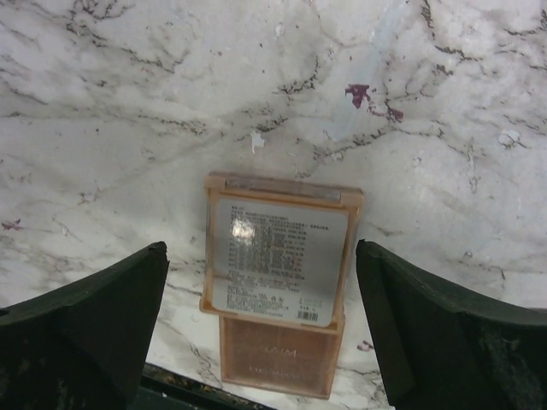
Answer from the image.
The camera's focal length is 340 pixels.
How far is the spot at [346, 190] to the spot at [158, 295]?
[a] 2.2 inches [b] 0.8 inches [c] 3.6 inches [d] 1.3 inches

c

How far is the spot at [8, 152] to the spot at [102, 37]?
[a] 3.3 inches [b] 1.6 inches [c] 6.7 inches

a

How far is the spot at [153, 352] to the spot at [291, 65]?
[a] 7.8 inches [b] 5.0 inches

a

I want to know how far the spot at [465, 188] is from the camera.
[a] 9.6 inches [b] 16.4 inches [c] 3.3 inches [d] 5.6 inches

d

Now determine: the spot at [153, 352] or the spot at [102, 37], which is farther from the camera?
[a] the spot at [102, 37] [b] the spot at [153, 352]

b

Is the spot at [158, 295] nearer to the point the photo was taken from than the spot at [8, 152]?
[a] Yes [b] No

a

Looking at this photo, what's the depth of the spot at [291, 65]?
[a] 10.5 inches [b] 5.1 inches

b

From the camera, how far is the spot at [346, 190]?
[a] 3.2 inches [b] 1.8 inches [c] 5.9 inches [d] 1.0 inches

c

